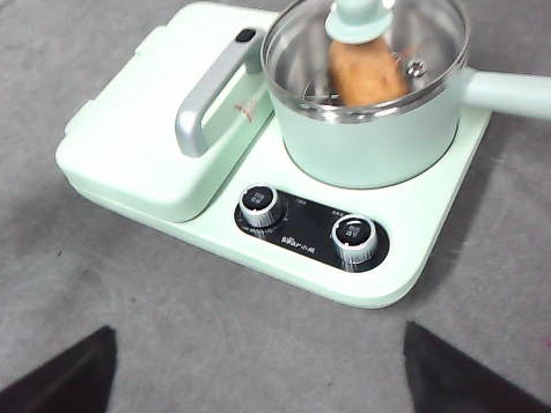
what's the side-to-side gap from the fingers to the steamer at <364, 139>
Give it in m. A rough figure will do. Use signs: + is right.
0.08
to point at the orange-brown potato at <364, 69> how must the gripper move in left right and up down
Give it in m. A rough figure will do. Use signs: + is right and down.
[0.08, -0.03]
Along the direction of approach, how far does the steamer at <364, 139> lie ahead of the tips (m)? A rough figure will do.
0.27
How far forward, along the gripper's axis, is the orange-brown potato at <364, 69> from the tips of the jaws (m)? A rough figure will do.
0.30
